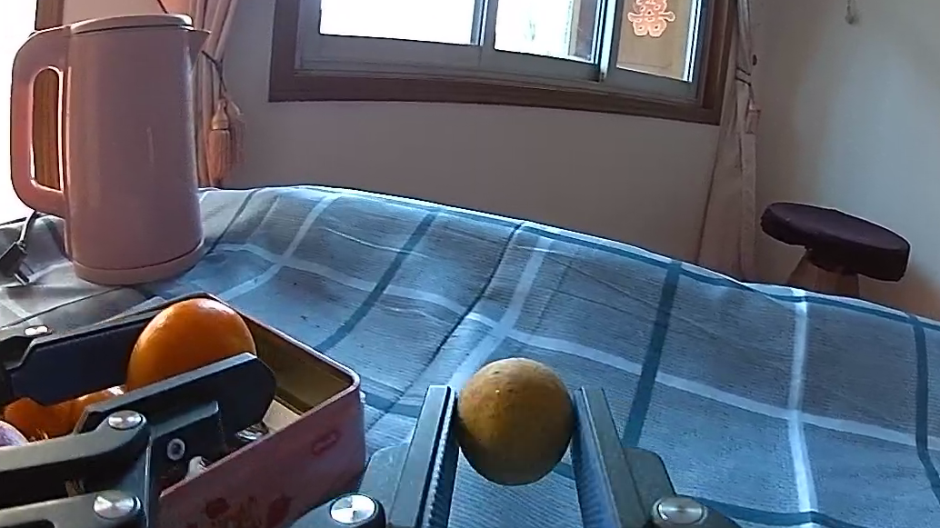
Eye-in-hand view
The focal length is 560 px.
> A time-of-flight sensor at the camera times light round trips. Which gives the longer round trip: the pink electric kettle seen at (126, 195) or the brown-yellow round fruit seen at (515, 409)?
The pink electric kettle
> To get the orange seen at (202, 331) sharp after focusing on the pink electric kettle seen at (126, 195), would the focus have to move closer in?
Yes
> If the picture stays fixed, which way must the frame move to put the pink electric kettle seen at (126, 195) in the centre, right or left?
Left
> To avoid crossing, the arm entering from the image's right edge should take which object, the brown-yellow round fruit seen at (515, 409) or the pink electric kettle seen at (126, 195)?
The brown-yellow round fruit
> Which is nearer the left edge of the frame, the orange seen at (202, 331) or the brown-yellow round fruit seen at (515, 409)?
The orange
